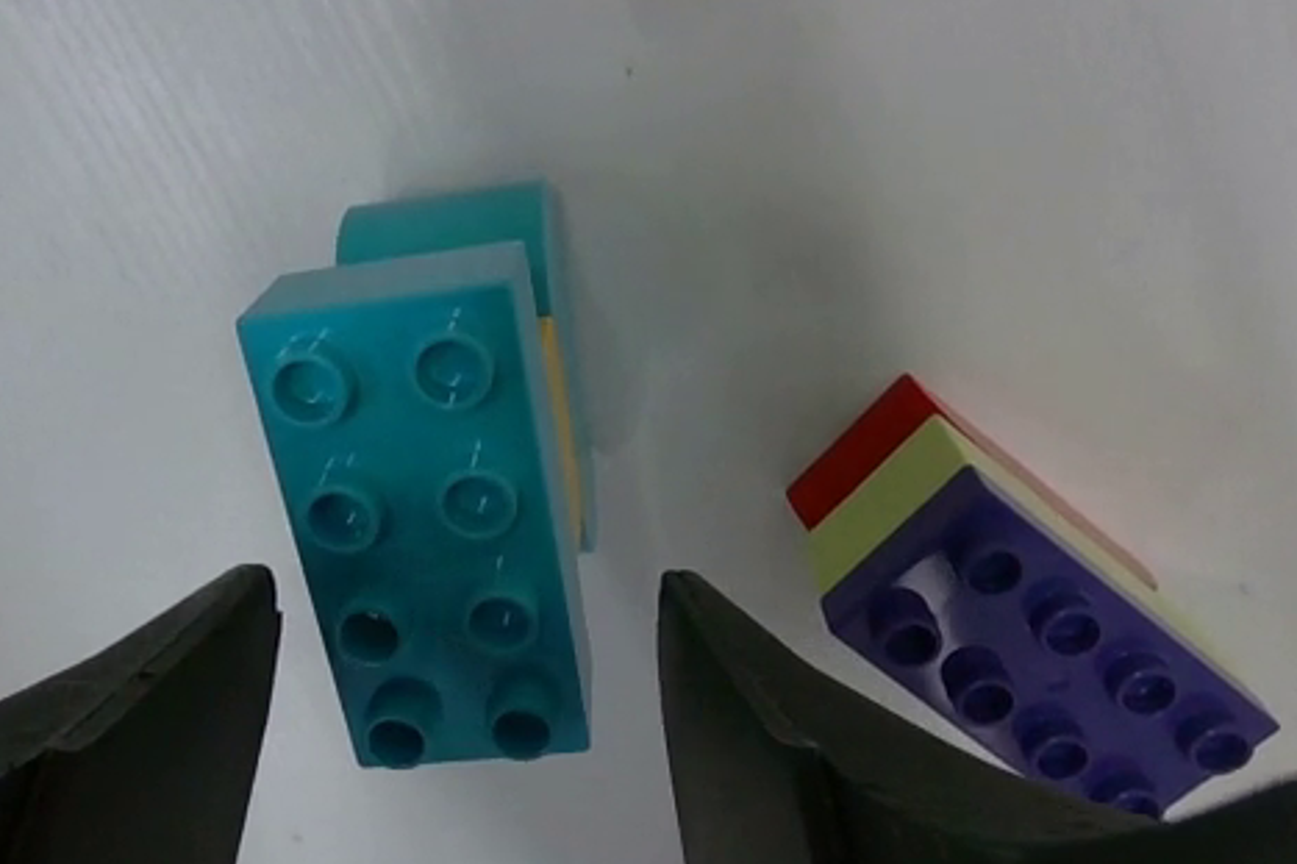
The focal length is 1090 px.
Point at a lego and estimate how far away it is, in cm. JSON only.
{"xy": [398, 373], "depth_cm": 12.2}
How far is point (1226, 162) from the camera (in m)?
0.175
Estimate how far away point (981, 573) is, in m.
0.157
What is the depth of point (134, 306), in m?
0.203
